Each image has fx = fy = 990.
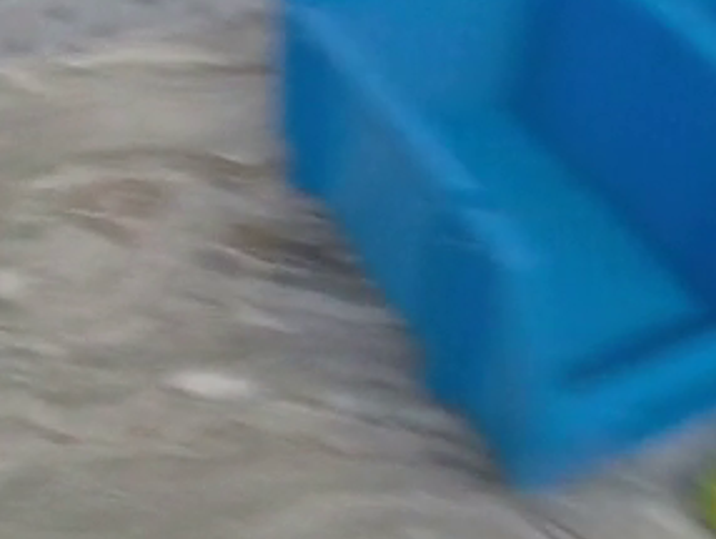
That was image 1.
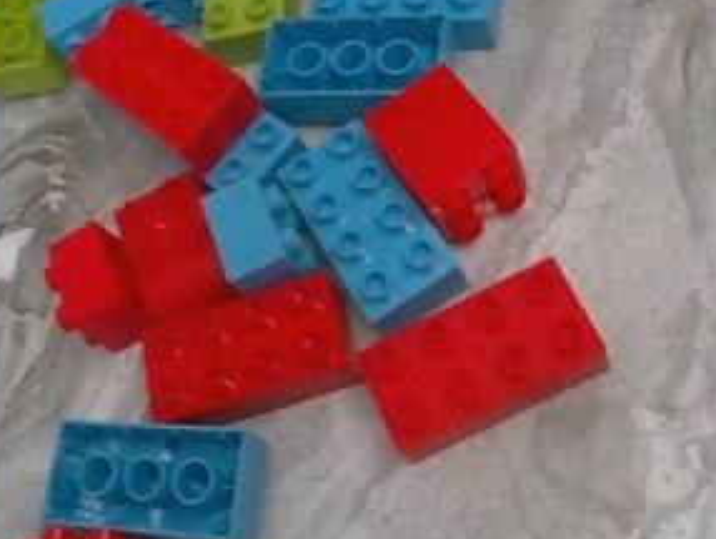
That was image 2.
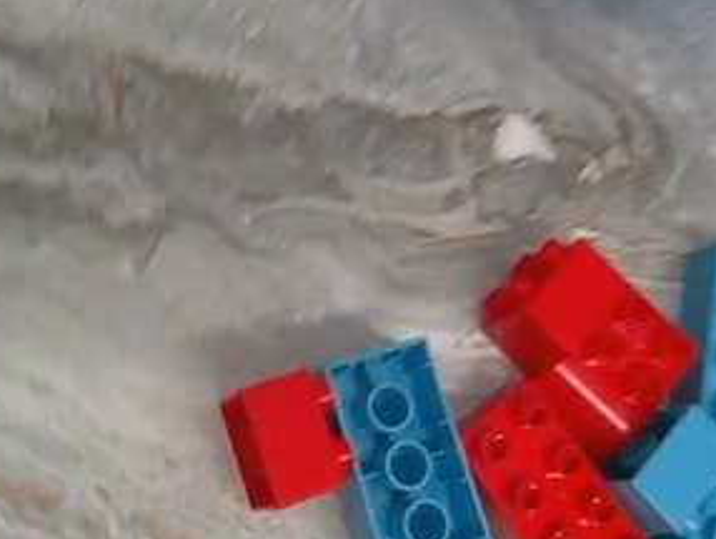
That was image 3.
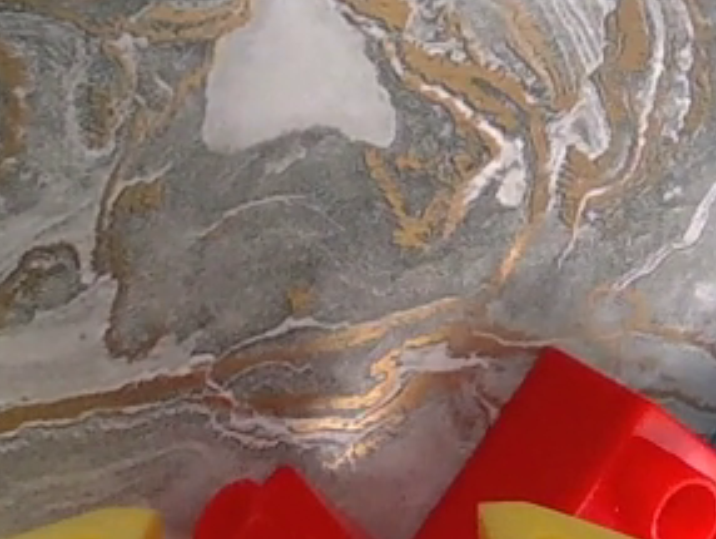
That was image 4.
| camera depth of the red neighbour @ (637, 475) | 0.11 m |
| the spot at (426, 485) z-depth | 0.12 m |
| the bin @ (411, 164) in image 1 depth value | 0.36 m |
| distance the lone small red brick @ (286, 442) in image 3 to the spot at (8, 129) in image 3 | 0.12 m |
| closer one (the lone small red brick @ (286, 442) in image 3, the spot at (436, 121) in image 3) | the lone small red brick @ (286, 442) in image 3 |
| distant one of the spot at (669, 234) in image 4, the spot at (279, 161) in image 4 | the spot at (669, 234) in image 4 |
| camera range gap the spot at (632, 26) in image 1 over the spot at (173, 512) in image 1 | 0.06 m |
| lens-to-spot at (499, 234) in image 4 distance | 0.12 m |
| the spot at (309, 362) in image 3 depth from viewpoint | 0.29 m |
